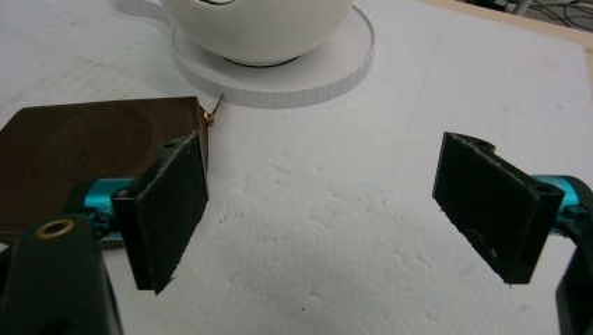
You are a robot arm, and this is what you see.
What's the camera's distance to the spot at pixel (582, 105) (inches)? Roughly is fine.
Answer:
9 in.
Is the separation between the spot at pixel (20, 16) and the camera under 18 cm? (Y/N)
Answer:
N.
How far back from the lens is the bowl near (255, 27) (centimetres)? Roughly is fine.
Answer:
17 cm.
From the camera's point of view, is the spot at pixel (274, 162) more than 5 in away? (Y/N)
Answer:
Y.
